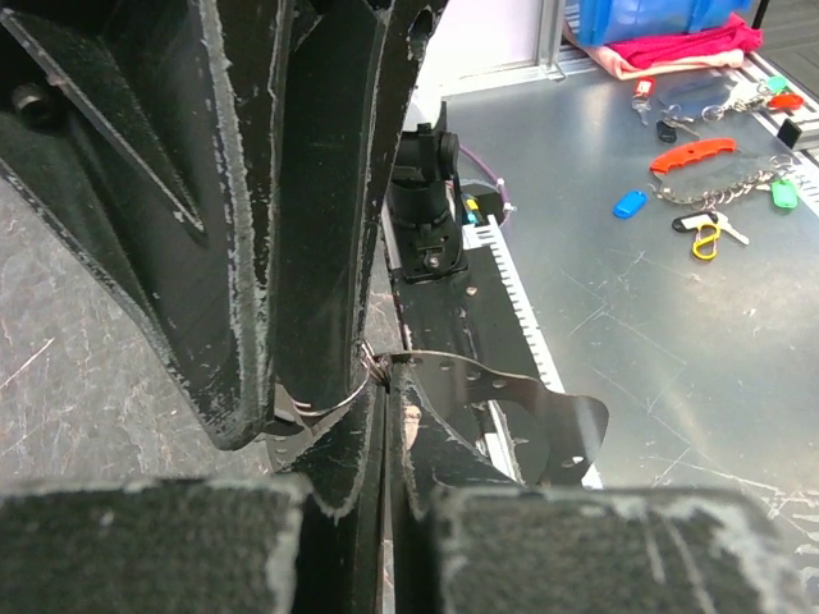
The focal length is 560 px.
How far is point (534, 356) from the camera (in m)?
0.518
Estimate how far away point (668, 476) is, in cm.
43.3
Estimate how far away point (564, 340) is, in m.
0.525
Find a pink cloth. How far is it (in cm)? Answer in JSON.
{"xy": [644, 51], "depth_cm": 79.0}
